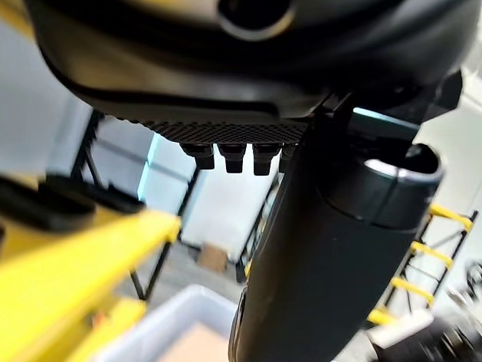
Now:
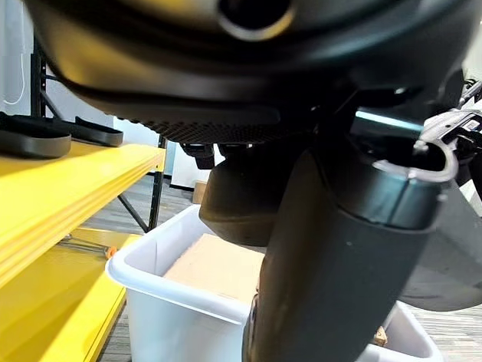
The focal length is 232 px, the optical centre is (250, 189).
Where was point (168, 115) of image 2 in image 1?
on the gripper
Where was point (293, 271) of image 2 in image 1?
on the gripper
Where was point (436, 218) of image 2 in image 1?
on the gripper
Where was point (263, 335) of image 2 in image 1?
on the gripper
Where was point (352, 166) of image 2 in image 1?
on the gripper
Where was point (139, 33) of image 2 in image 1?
on the gripper
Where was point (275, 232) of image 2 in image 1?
on the gripper
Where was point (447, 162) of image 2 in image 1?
on the gripper
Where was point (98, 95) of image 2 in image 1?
on the gripper
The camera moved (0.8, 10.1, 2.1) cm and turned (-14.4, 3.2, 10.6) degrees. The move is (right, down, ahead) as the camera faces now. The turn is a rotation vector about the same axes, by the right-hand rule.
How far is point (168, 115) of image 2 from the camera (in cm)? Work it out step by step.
Same point in image 1: it moves with the camera, so can't triangulate
Depth by eye ≈ 5.9 cm
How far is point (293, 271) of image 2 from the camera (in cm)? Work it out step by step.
Same point in image 1: it moves with the camera, so can't triangulate
Depth by eye ≈ 6.5 cm
